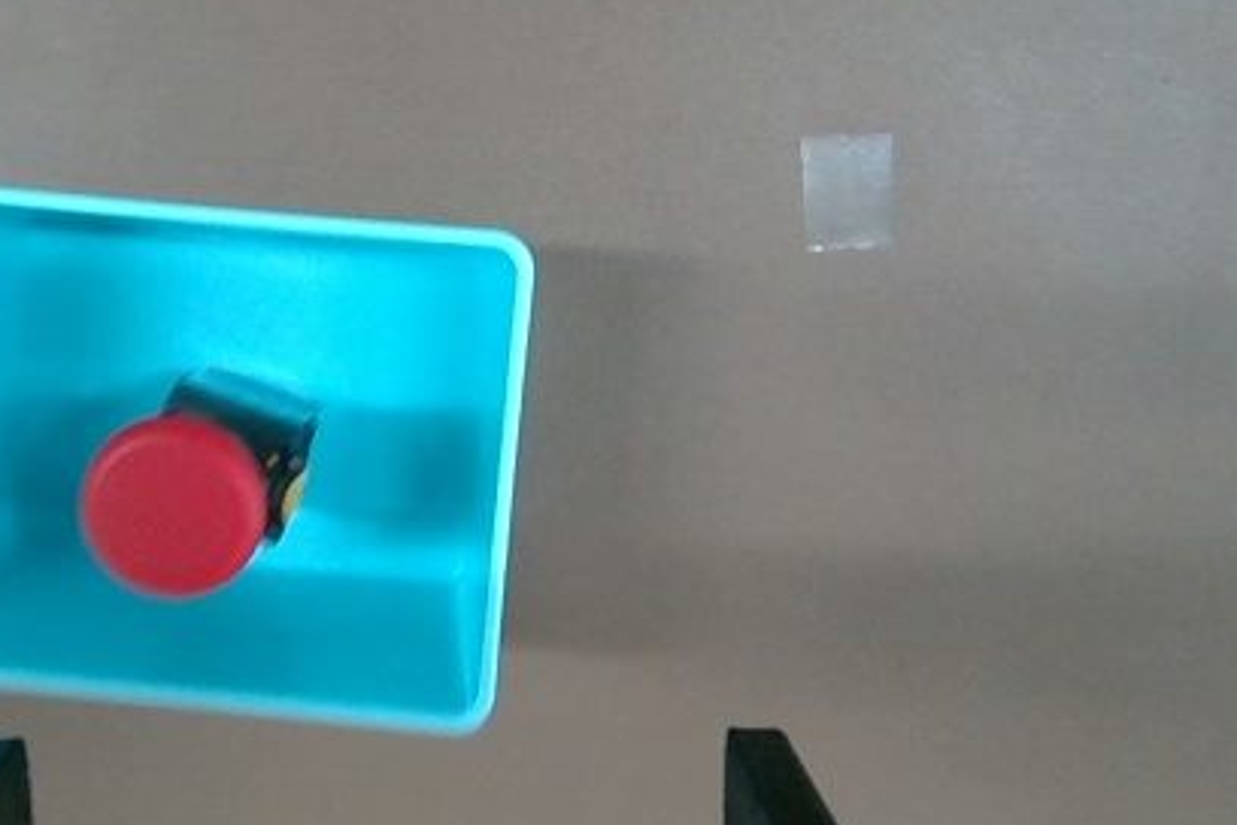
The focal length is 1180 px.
Considering only horizontal position, should the red button be moved right or left to be centred in the frame? -> Right
Considering only width, is the red button too wide to pass between fingers opened to 3 in? -> No
To be centred horizontally in the shot, must the blue bin seen at (19,326) move to the right or to the left? -> Right
To head to the blue bin seen at (19,326), should the red button move down or up in the image? -> Up
